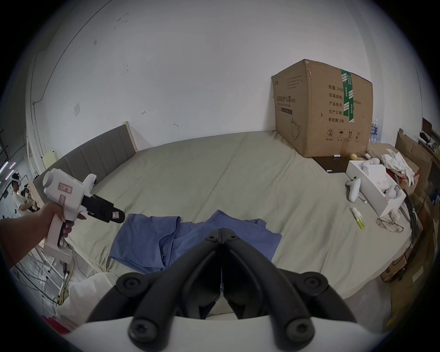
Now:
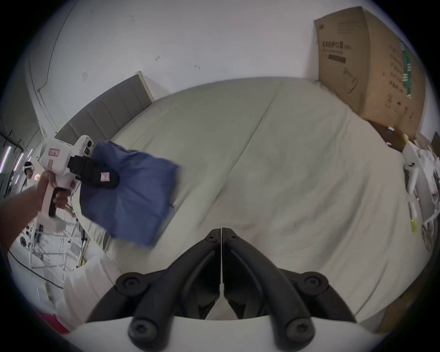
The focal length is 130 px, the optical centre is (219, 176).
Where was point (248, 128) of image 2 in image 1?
[211, 182]
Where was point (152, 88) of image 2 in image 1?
[136, 140]
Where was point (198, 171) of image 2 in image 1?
[179, 213]
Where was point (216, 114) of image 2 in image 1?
[190, 172]
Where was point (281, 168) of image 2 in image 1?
[230, 207]
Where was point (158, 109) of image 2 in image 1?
[143, 161]
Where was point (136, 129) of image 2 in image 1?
[125, 177]
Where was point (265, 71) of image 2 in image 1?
[231, 128]
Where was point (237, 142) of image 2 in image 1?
[203, 193]
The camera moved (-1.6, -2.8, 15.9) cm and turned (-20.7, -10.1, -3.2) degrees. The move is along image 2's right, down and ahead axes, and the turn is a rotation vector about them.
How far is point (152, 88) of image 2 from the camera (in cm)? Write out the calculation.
Same point in image 1: (136, 140)
Lens distortion: too large to triangulate
Depth ≈ 100.9 cm
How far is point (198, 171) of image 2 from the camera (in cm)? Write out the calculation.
Same point in image 1: (179, 213)
Lens distortion: small
Corrected for the turn = (179, 213) rotated by (20.7, 10.1, 3.2) degrees = (204, 163)
Disparity in y = 163 − 171 = -8 px, too small to triangulate
Depth ≈ 26.7 cm
